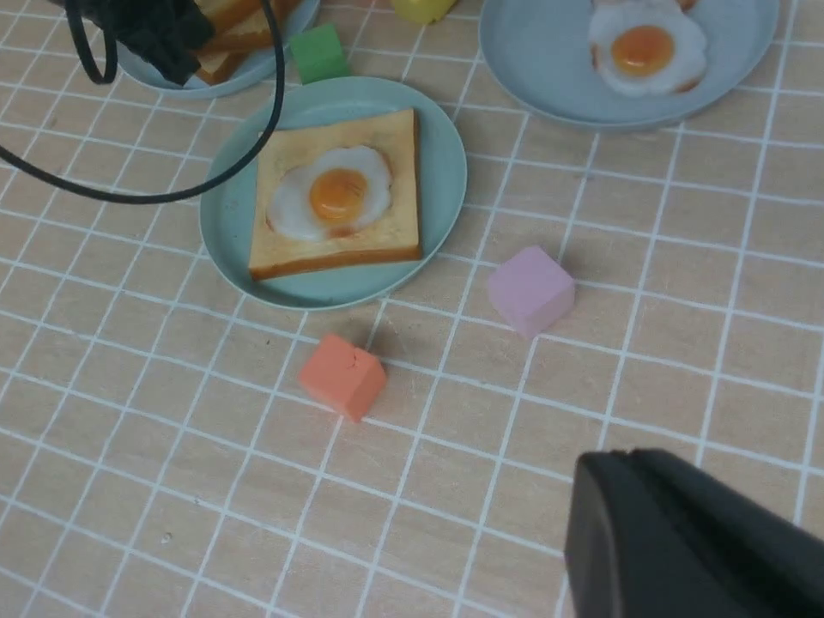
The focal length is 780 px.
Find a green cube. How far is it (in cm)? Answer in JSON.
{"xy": [319, 61], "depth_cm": 56.5}
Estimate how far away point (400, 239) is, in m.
0.491
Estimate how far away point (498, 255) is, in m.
0.497
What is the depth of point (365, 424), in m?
0.474
